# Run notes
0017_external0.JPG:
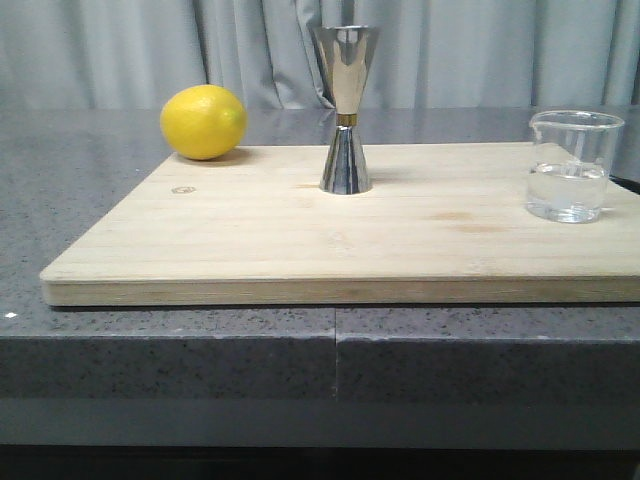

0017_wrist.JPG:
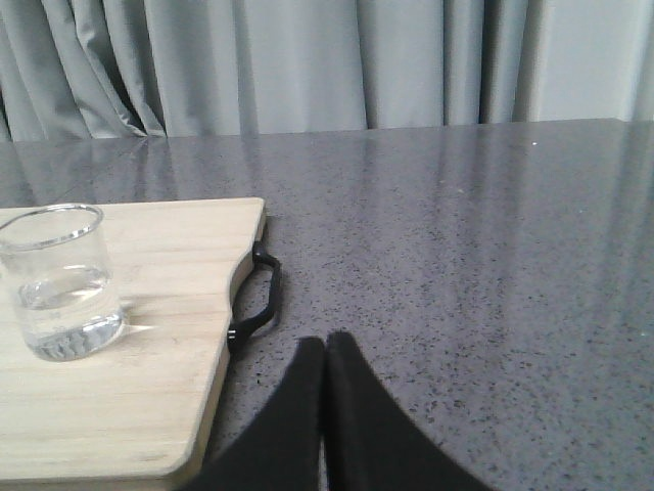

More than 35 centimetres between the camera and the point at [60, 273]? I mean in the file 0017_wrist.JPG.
no
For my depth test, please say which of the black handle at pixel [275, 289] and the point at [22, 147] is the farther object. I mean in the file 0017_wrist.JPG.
The point at [22, 147] sits farther back.
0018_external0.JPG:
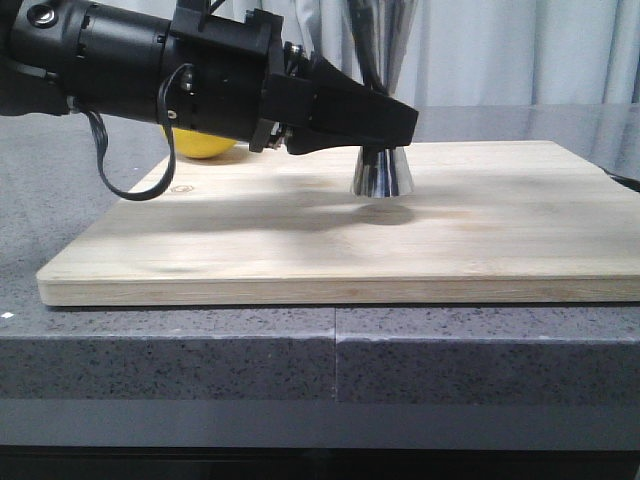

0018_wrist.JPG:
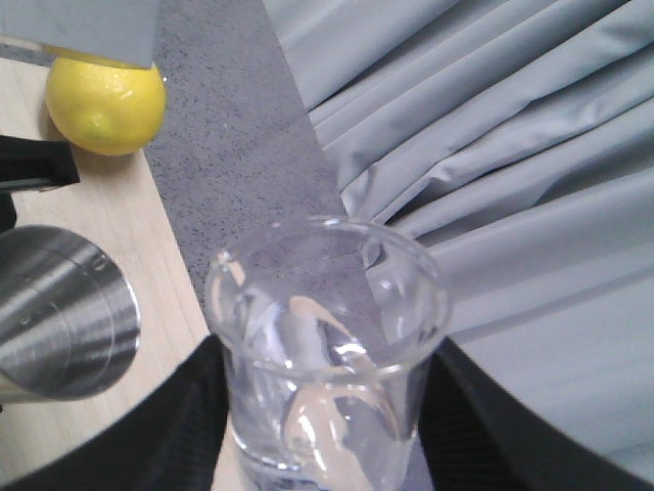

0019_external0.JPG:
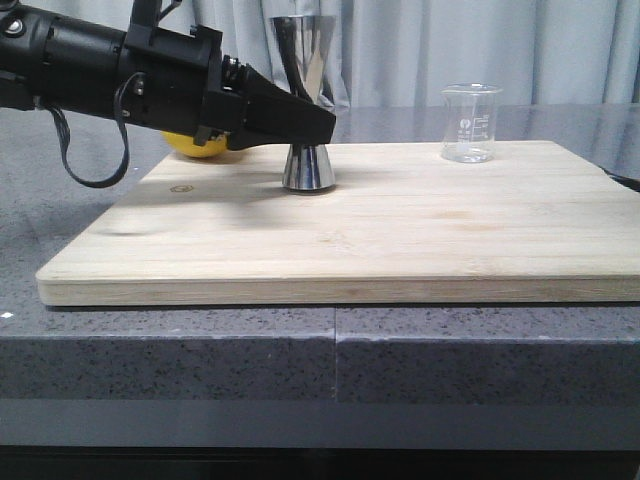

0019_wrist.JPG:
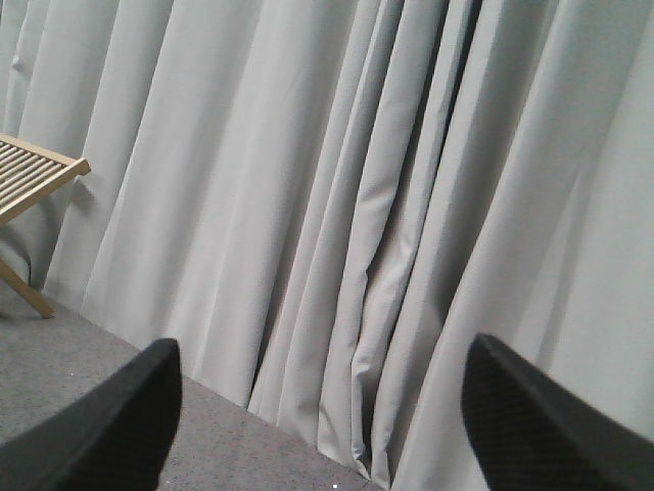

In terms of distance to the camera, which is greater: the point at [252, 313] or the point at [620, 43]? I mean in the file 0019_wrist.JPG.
The point at [252, 313], it's more distant.
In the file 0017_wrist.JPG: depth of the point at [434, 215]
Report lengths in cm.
Its depth is about 42.6 centimetres.
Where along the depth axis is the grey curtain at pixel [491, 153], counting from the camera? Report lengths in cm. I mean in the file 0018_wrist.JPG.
Around 55.0 centimetres.
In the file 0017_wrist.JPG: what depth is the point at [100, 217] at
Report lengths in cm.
Somewhere near 23.9 centimetres.
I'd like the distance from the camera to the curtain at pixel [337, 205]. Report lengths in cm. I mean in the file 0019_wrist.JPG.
Maybe 65.1 centimetres.
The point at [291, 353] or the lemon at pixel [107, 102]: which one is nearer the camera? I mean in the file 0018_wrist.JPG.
Going with the point at [291, 353].
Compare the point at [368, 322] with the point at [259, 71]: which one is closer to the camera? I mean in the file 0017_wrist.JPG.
The closer one is the point at [368, 322].
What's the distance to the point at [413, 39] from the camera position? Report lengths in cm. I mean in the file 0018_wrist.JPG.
Roughly 63.0 centimetres from the viewpoint.
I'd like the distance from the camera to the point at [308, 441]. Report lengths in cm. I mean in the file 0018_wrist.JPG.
Depth: 10.4 centimetres.
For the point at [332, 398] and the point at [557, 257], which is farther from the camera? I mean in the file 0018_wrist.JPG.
The point at [557, 257] sits farther back.
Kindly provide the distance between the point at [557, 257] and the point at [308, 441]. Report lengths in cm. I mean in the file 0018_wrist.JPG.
The distance is about 52.9 centimetres.
